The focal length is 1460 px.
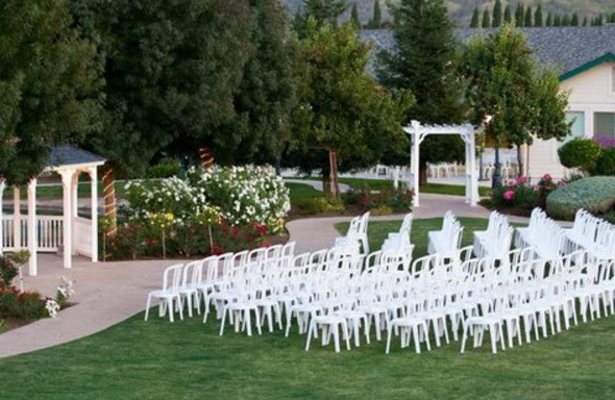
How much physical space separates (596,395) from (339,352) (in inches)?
141

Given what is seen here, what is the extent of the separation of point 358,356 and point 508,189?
22.2 metres

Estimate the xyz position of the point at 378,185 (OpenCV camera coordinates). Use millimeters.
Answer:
(2314, -456, 47227)

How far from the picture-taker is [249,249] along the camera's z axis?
93.5 feet

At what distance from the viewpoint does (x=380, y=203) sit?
38.6 meters

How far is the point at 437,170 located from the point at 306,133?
1610 centimetres

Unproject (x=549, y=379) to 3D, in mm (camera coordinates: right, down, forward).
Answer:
(2613, 1939, 15722)

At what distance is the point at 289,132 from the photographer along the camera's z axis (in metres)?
35.3

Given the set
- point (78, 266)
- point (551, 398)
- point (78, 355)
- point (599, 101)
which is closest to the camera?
point (551, 398)

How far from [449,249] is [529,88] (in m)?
18.4

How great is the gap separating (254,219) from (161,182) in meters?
2.12

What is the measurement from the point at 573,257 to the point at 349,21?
1762 centimetres

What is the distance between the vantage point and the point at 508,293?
18182 mm

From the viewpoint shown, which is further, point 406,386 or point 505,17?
point 505,17

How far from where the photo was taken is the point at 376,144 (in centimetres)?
3926

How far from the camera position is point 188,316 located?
20542mm

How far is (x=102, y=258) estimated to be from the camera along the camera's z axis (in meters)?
27.8

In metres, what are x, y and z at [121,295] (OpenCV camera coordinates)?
(-2.91, 1.49, 22.74)

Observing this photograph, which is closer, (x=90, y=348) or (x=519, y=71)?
(x=90, y=348)

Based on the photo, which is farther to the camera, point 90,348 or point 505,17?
point 505,17

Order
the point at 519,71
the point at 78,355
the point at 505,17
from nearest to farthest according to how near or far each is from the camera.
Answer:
the point at 78,355, the point at 519,71, the point at 505,17

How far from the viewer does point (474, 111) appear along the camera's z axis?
4070 cm

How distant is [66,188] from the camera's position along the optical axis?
86.2 ft
